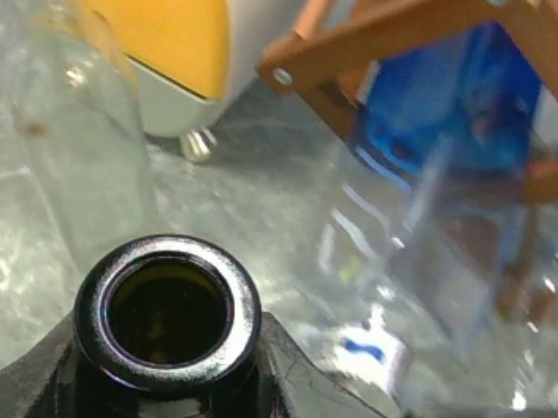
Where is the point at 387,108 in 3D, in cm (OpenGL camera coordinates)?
(4.8, 4.5, -31.9)

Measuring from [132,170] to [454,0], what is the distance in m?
0.151

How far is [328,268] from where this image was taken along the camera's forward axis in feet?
0.966

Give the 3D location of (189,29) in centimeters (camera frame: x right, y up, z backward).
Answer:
(-4.8, 9.4, -36.0)

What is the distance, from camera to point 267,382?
0.102m

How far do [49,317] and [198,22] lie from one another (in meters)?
0.203

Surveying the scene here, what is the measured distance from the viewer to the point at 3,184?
1.546ft

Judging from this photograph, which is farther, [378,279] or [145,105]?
[145,105]

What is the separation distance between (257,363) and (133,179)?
0.694 ft

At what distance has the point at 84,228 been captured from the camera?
1.041 ft

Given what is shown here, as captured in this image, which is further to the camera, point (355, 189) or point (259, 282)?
point (259, 282)

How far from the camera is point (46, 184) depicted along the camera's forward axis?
296 mm

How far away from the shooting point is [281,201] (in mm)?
475

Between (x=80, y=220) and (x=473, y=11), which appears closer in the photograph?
(x=473, y=11)

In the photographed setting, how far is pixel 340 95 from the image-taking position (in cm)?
32.5

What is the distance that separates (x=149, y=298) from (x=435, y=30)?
7.75 inches

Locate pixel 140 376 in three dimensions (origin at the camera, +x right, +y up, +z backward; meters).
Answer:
(-0.021, -0.026, -0.102)

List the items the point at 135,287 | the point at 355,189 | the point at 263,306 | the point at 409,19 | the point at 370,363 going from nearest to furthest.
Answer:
the point at 135,287 → the point at 370,363 → the point at 409,19 → the point at 355,189 → the point at 263,306

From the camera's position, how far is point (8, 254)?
17.33 inches

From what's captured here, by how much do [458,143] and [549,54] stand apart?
0.151ft

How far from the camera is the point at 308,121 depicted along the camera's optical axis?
0.514m

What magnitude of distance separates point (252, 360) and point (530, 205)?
0.263m

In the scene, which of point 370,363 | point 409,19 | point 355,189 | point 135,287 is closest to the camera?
point 135,287
